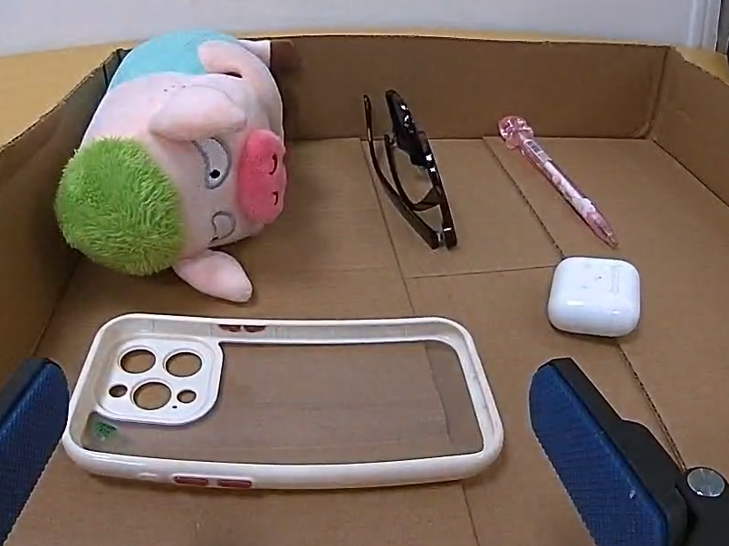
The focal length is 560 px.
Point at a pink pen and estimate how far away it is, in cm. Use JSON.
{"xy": [561, 183], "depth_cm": 32.6}
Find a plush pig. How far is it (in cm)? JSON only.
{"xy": [181, 174], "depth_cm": 22.9}
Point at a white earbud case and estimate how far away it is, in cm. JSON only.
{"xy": [593, 296], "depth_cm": 21.3}
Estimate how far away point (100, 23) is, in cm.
81.5
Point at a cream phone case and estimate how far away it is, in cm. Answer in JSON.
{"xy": [281, 409], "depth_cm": 19.6}
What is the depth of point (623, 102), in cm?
40.1
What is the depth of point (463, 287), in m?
0.257
